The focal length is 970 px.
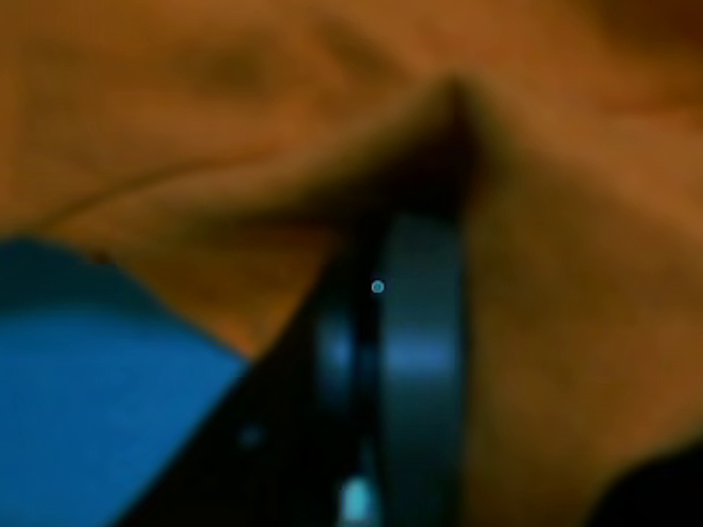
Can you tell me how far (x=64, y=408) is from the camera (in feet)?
0.550

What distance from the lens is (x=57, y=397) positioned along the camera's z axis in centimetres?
16.8

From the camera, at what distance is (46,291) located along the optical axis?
170 millimetres

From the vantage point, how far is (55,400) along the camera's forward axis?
0.168 m

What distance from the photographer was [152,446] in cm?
15.8

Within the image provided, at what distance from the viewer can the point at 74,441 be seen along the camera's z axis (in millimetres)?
167
